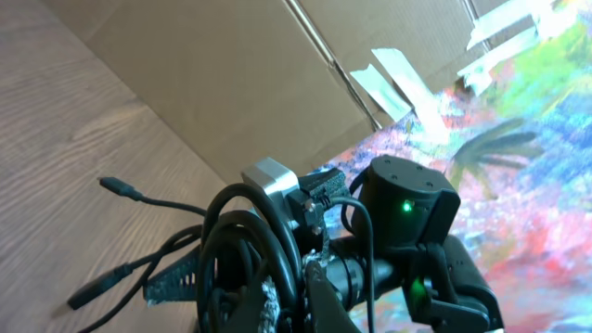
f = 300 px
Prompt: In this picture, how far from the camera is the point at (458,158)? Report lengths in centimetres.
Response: The depth is 84.7 cm.

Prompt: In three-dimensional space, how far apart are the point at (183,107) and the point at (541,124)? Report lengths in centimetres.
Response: Just about 94.2 cm.

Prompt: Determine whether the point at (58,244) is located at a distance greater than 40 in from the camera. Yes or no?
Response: no

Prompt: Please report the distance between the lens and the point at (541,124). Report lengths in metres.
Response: It's about 0.795 m away.

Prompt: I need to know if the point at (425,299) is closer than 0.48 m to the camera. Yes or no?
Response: yes

